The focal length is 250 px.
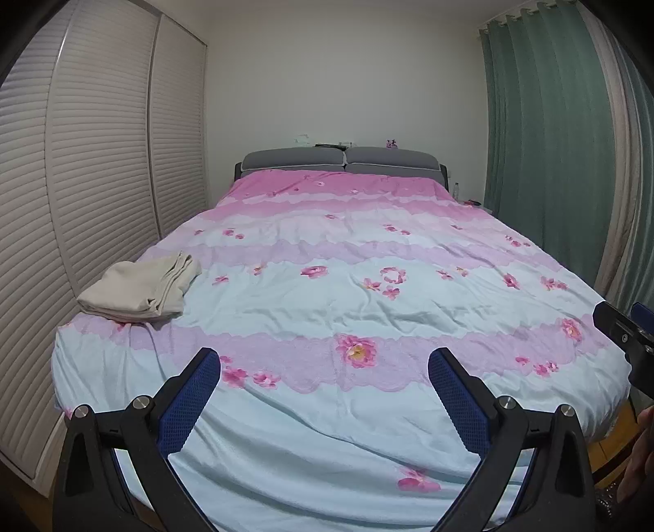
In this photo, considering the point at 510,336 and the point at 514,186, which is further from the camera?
the point at 514,186

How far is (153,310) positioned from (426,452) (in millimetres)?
555

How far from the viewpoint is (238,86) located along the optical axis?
1.833 m

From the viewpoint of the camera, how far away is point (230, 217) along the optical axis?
1111 millimetres

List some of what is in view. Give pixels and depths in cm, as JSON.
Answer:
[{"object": "grey headboard", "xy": [343, 160], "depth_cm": 201.0}]

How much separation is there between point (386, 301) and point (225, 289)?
15.06 inches

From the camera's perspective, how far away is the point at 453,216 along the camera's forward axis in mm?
1086

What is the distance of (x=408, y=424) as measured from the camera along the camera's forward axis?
28.5 centimetres

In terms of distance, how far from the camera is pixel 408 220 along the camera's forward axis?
0.978 meters

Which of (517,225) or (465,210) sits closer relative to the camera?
(465,210)

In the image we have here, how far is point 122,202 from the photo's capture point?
3.642ft

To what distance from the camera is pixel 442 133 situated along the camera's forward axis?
2012mm

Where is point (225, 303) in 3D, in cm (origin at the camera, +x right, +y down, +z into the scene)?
(-21.9, 5.7, 53.1)

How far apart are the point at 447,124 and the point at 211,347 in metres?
2.696

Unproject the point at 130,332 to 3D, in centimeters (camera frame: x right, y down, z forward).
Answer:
(-41.8, 11.6, 41.5)

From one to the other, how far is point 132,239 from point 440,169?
2566mm

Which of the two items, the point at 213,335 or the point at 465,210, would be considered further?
the point at 465,210

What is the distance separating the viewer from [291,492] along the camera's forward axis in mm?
192
